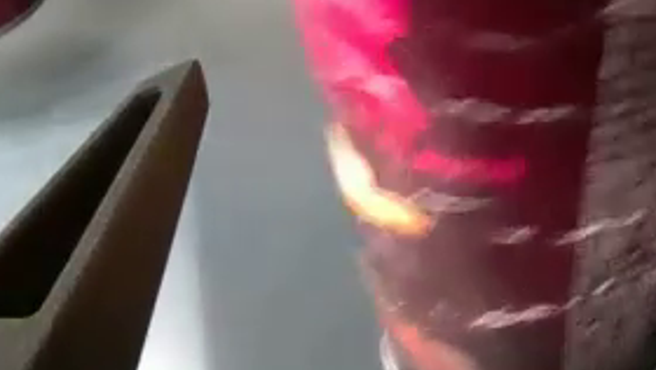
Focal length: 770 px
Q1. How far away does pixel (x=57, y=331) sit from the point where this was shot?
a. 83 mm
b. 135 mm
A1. a

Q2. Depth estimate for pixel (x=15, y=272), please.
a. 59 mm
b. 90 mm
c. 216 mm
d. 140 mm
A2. b

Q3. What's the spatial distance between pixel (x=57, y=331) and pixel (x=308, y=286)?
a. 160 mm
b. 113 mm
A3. b

